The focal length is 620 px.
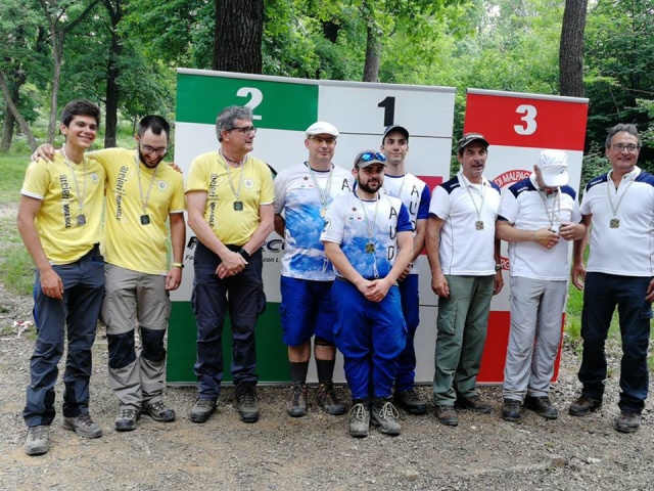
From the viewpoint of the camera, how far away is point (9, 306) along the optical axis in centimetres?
721

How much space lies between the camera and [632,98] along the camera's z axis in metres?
13.5

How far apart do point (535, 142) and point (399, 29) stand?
590 centimetres

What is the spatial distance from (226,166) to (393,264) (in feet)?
4.45

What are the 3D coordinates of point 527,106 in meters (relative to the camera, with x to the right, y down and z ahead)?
(1.69, -1.16, 5.20)

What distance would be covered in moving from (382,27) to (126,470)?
10380 mm

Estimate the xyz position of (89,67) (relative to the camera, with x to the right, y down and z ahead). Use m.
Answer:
(-7.92, -5.94, 20.61)

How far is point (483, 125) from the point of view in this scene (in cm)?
516

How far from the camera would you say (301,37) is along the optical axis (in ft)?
44.6

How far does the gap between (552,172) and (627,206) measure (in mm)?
616

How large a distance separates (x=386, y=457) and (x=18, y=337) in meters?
4.18

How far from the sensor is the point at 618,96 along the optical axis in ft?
43.9

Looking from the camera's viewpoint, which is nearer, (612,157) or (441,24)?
(612,157)

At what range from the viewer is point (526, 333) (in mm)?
4598

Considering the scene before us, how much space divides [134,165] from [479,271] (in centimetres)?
254

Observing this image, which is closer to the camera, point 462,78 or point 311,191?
point 311,191

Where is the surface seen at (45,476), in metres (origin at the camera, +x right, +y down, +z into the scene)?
(-1.60, 1.31, 3.52)

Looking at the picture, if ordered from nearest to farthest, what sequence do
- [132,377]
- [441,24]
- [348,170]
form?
[132,377] < [348,170] < [441,24]

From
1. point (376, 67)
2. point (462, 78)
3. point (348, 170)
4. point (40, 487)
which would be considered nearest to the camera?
point (40, 487)

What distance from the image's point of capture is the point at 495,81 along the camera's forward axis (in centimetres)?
1933

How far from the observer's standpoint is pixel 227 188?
4.29 m

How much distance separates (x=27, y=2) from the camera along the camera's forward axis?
18672mm

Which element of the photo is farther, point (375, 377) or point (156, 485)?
point (375, 377)
